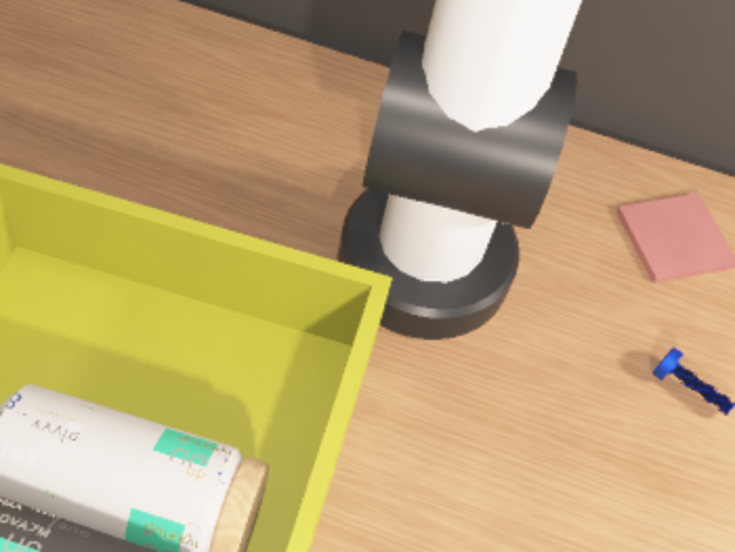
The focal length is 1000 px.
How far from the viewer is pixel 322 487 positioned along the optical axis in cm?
51.6

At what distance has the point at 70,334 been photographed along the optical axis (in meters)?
0.629

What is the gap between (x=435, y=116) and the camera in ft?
1.786

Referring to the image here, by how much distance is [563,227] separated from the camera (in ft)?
2.424

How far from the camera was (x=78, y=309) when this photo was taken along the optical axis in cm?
64.1

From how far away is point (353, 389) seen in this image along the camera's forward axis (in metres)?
0.553

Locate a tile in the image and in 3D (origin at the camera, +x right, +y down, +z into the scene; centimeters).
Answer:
(677, 238), at (22.0, -2.5, 73.8)

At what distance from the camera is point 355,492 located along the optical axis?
597 mm

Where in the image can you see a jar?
(124, 477)
